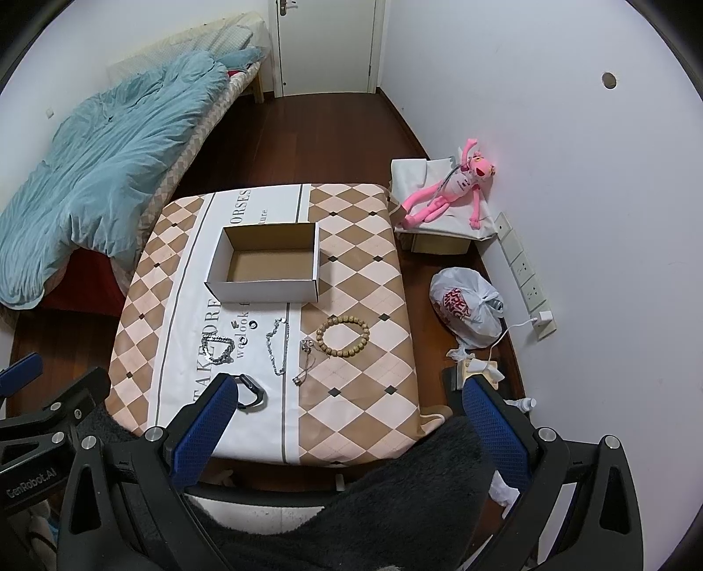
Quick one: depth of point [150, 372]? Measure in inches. The depth of point [150, 372] is 14.5 inches.
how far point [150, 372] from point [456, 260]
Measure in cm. The vector from point [150, 372] to point [456, 260] has a length of 106.2 centimetres.
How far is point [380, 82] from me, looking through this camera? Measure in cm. In this image, the depth of point [380, 82] is roughly 187.6 centimetres.
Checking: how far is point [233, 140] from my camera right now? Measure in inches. In this image, the depth of point [233, 140] is roughly 59.4 inches.
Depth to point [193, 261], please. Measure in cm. Point [193, 261] has a depth from the camera of 48.2 centimetres.
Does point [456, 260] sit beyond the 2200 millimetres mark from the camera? no
